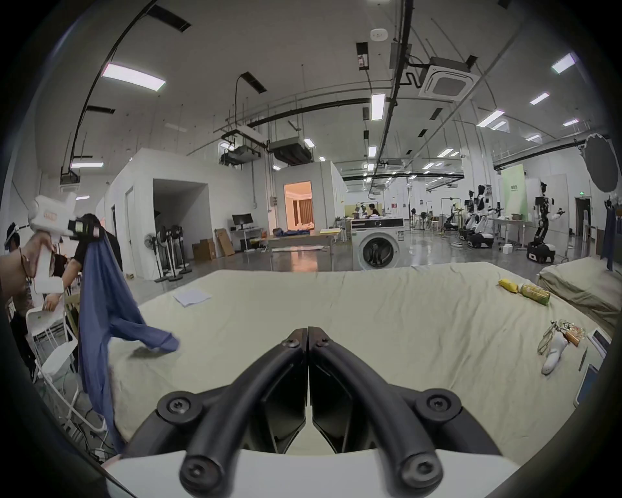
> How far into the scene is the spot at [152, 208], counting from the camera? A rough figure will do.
approximately 10 ft
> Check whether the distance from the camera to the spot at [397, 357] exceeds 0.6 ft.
yep
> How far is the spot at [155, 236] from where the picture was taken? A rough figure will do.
approximately 10 ft
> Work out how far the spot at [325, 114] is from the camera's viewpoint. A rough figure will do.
approximately 21 ft
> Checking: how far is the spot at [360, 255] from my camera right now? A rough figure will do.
approximately 7 ft
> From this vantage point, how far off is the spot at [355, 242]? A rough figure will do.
approximately 7 ft
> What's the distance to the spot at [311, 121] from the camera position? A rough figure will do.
approximately 22 ft
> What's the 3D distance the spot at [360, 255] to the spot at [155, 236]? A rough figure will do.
approximately 14 ft
